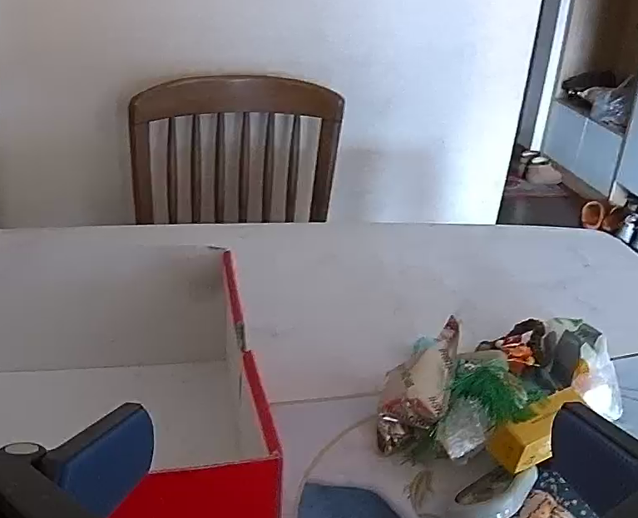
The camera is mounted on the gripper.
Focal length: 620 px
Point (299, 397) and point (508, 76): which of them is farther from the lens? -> That would be point (508, 76).
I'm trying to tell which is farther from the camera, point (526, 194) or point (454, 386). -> Farther: point (526, 194)
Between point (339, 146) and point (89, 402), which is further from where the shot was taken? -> I think point (339, 146).
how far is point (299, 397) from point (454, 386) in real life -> Somewhere around 0.13 m.
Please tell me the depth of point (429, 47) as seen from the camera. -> It's 1.40 m away.
